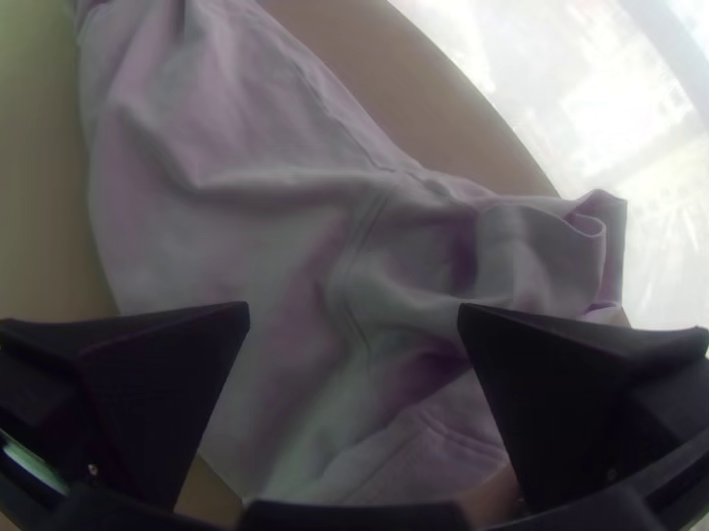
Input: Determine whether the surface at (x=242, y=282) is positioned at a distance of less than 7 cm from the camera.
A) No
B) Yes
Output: A
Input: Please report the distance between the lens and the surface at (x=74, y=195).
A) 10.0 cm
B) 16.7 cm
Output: B
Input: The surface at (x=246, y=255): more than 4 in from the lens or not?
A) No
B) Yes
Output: B
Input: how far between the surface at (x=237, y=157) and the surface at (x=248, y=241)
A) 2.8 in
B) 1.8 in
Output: B
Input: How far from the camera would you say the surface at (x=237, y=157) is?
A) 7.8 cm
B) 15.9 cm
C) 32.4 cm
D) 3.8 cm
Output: B
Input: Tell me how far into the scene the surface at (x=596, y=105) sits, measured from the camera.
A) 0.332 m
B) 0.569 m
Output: A
